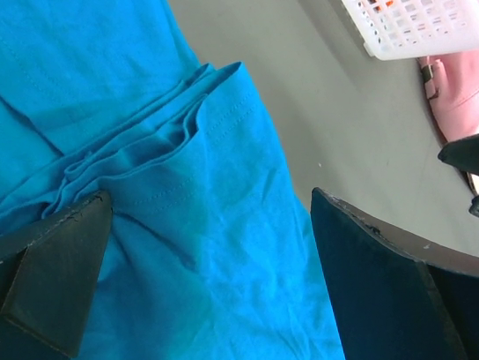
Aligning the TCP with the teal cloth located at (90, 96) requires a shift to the left.
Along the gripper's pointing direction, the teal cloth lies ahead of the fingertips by 0.04 meters.
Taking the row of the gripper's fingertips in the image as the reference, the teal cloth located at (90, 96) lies above it.
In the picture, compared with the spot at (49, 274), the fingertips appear higher.
